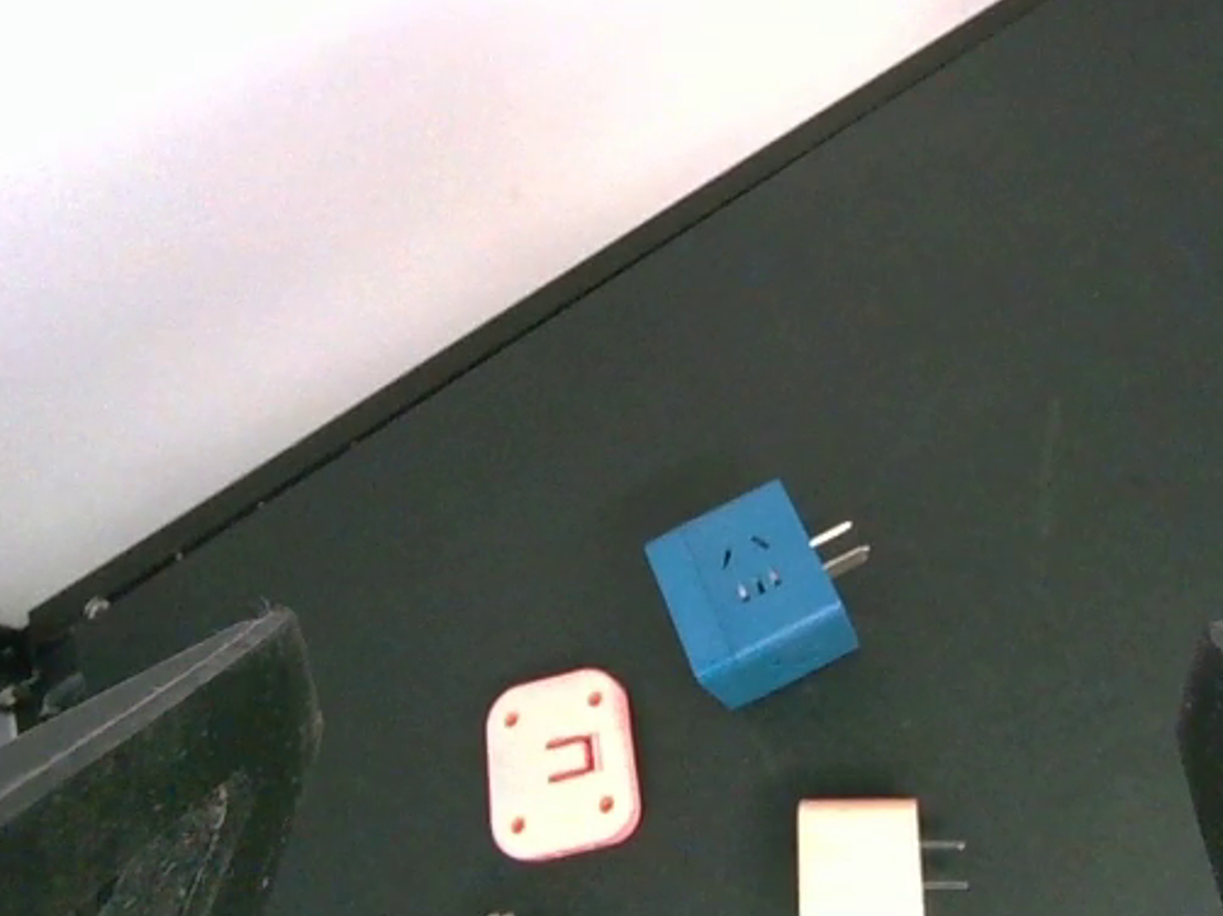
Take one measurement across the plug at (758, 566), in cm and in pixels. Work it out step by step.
Physical size ≈ 7.3 cm
Edge pixels: (728, 505), (811, 670)
Apparent size = √((811 - 728)² + (670 - 505)²) = 185 px
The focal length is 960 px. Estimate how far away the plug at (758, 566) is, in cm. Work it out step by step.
Distance from the camera = focal length × physical size / apparent size = 960 × 7.3 / 185 = 37.9 cm
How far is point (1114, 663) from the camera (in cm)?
36.6
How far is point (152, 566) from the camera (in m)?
0.49
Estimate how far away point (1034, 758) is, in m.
0.36
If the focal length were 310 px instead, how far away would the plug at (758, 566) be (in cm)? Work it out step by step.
Distance from the camera = focal length × physical size / apparent size = 310 × 7.3 / 185 = 12.2 cm
